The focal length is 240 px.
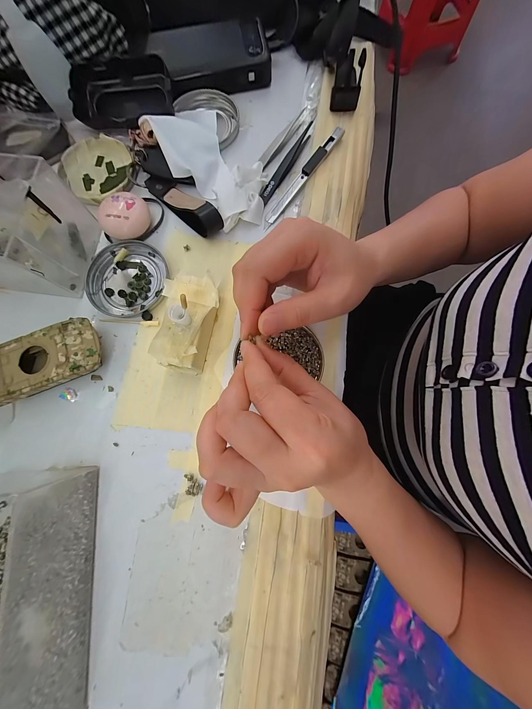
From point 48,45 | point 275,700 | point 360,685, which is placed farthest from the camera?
point 360,685

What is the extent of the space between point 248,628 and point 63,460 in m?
0.203

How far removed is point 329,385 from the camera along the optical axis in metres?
0.208

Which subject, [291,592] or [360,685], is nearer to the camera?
[291,592]

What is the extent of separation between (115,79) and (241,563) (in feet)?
1.620

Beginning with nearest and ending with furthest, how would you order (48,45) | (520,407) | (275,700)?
(520,407) → (275,700) → (48,45)

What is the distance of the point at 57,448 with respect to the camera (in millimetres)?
208

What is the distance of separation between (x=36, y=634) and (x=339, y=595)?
43.8 cm

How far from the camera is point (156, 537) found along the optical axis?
0.197 meters

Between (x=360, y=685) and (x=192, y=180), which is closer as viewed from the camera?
(x=192, y=180)

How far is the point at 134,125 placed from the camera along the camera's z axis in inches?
10.23

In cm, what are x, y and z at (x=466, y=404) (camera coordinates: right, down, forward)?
(14.7, 3.7, 17.4)

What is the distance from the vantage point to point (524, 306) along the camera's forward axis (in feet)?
0.512

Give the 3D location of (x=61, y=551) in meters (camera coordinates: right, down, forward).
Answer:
(-0.158, 0.153, 0.184)

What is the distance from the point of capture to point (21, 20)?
0.215 m

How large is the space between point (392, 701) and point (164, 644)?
495 mm

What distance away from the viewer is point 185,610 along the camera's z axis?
185 millimetres

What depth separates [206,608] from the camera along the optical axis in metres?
0.187

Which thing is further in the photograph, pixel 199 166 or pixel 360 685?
pixel 360 685

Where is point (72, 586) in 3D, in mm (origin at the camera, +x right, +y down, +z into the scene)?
(-142, 171, 174)

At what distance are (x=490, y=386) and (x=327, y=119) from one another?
31.5 cm

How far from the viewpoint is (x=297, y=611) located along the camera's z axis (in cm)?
17.7

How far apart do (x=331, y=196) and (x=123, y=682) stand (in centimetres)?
45.5
